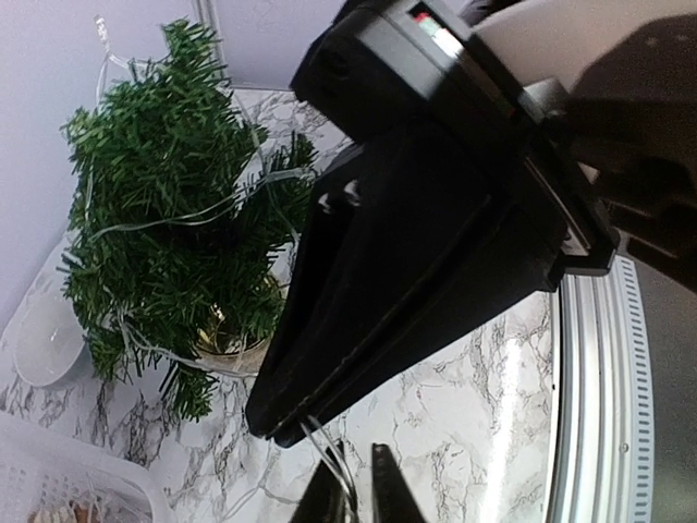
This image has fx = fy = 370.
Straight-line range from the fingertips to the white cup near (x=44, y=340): 43 centimeters.
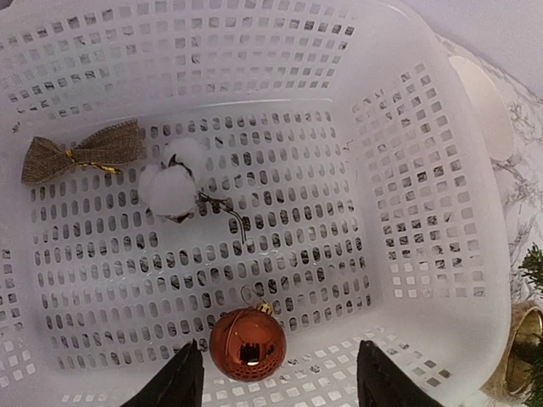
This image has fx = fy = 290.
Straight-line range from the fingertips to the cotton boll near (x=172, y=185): 11 centimeters.
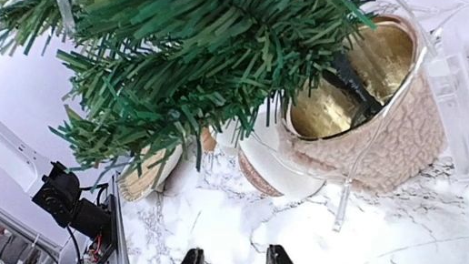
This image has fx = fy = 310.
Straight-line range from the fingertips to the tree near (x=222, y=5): 8 centimeters.
